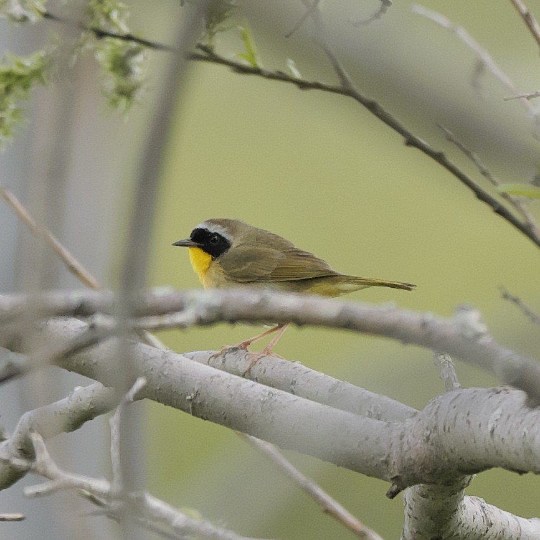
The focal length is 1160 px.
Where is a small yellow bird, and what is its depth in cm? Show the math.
Pixel: (264, 267)
Edges: (174, 243), (410, 289)
Span in pixels = sqrt((410 - 174)^2 + (289 - 243)^2) = 240 px
Actual span ≈ 11.8 cm
Depth = focal length * actual span / span in pixels = 1160 * 11.8 / 240 = 57.0 cm
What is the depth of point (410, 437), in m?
0.27
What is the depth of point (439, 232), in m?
0.77
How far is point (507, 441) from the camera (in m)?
0.25
